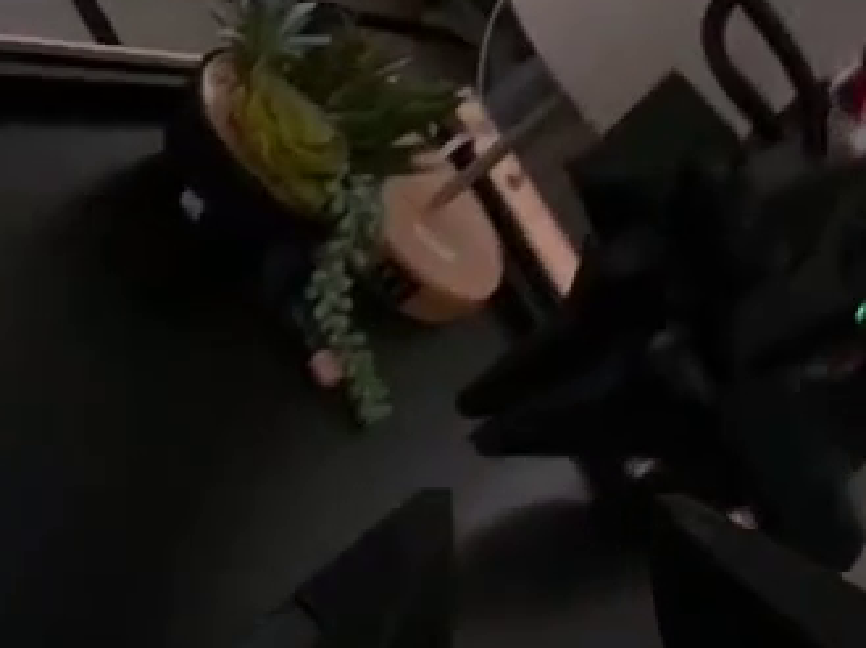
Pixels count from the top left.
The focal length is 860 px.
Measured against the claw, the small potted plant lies left.
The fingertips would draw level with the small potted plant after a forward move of 32.1 centimetres.
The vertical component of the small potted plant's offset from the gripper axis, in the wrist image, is 3.2 centimetres up.
